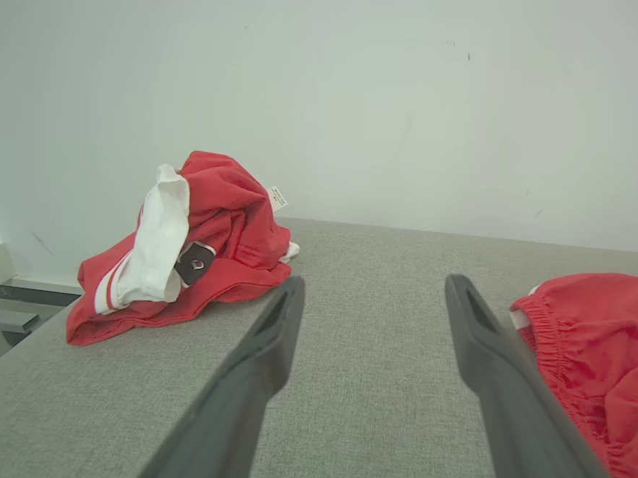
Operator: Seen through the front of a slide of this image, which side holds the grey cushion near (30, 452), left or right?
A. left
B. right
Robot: A
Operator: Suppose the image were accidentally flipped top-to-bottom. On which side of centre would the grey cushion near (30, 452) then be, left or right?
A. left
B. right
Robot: A
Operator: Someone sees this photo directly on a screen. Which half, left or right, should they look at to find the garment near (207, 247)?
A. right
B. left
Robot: B
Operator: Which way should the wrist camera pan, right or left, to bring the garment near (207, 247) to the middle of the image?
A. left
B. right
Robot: A
